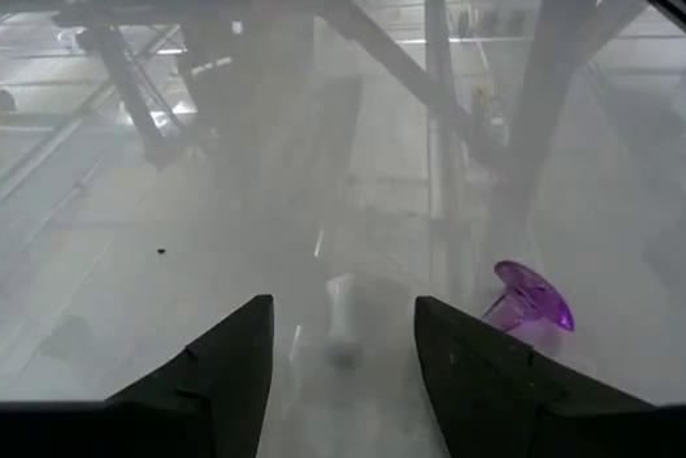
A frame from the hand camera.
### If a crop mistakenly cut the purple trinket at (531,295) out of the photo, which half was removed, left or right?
Right.

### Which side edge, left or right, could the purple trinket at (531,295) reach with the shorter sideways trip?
Right.

